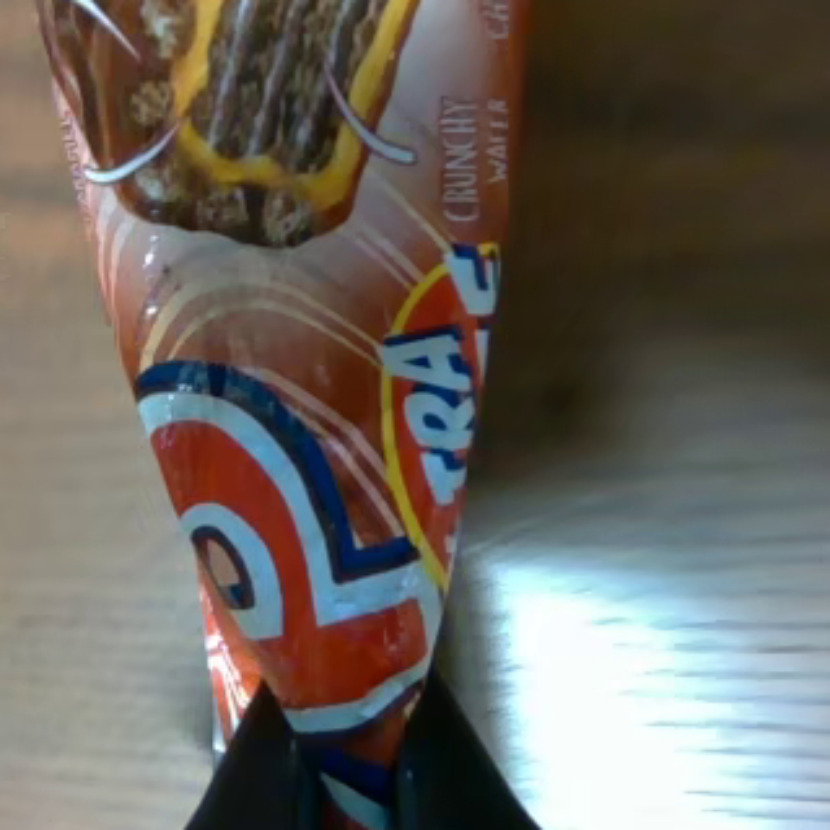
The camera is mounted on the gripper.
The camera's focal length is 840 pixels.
- Lining up with the orange wafer bar located at x=289, y=444 — what's the left/right and up/down move for the gripper? Measure in centimeters. Roughly is fine.
- Left by 0 cm, up by 4 cm.
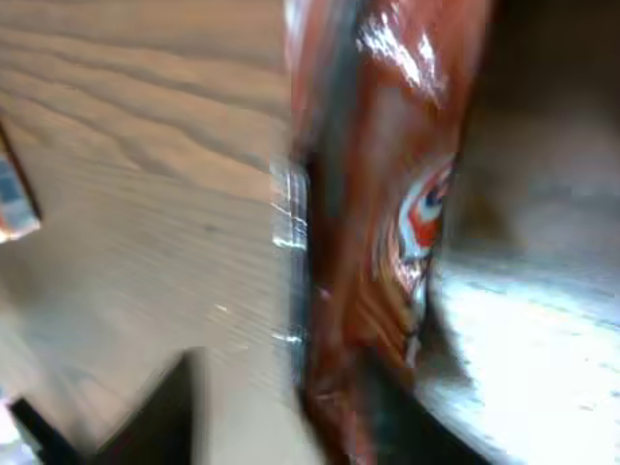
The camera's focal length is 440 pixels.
- Lining up with the packet located at x=384, y=209 — what's the left/right and up/down move for the gripper? Measure in centimeters. Roughly is fine.
- Right by 2 cm, up by 4 cm.
